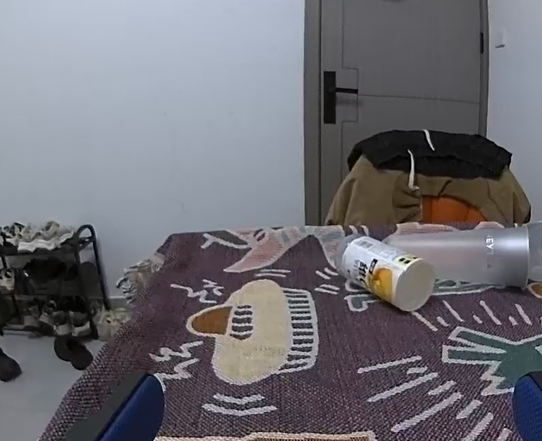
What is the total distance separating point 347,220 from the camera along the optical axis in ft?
3.952

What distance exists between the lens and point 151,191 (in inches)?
74.15

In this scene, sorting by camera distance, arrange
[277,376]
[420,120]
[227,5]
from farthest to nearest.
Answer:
[420,120] → [227,5] → [277,376]

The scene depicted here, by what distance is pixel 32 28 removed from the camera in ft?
5.442

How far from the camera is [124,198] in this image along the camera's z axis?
1.887 meters

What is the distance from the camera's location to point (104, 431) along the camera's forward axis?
80mm

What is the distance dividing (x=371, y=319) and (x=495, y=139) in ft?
5.463

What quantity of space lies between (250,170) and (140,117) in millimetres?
563

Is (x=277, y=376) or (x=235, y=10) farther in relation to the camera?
(x=235, y=10)

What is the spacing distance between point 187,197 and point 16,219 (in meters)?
0.960

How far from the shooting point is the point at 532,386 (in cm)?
8.7

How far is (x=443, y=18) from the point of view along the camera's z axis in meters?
1.680

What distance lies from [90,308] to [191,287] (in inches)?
59.93

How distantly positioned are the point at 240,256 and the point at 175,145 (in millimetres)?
1337

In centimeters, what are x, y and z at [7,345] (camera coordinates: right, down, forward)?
(-135.0, 58.0, 172.7)

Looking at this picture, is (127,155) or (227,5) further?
(127,155)

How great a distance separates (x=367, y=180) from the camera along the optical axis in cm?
117.4

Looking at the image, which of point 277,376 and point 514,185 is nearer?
point 277,376

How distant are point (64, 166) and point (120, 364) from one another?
1.800 metres

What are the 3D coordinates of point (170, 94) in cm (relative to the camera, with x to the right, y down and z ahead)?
(-45.6, -56.0, 177.3)

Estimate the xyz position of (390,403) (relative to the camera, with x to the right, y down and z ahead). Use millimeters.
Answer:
(91, 144, 296)

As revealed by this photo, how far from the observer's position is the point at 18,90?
173.6 cm

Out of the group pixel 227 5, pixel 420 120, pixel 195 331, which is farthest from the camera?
pixel 420 120
